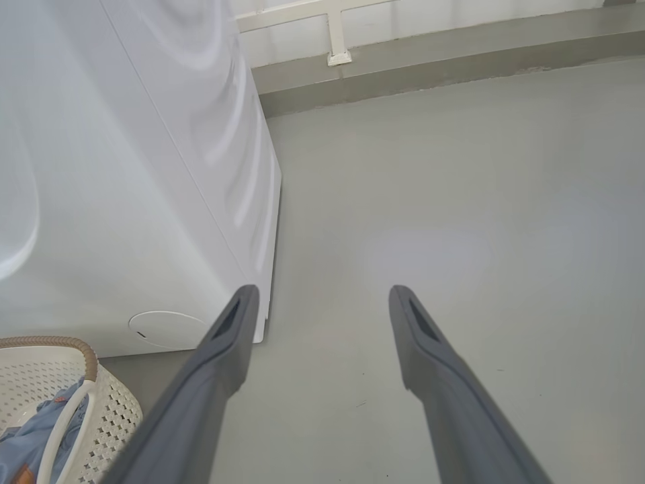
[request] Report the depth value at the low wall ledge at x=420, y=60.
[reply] 80.0 cm.
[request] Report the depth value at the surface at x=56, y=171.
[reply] 22.3 cm.
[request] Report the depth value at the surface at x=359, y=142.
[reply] 72.6 cm.
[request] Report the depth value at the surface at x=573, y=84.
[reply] 72.0 cm.
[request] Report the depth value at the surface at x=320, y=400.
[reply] 39.0 cm.
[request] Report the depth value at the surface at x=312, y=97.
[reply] 84.3 cm.
